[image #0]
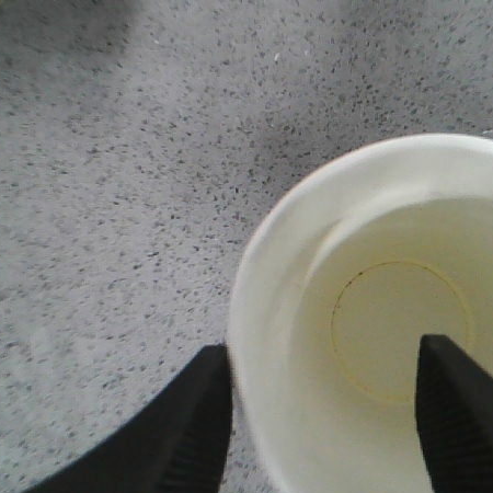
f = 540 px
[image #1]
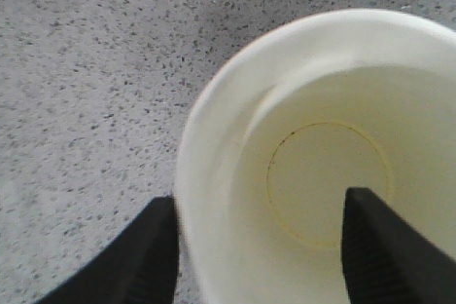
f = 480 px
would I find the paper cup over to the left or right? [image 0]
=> Right
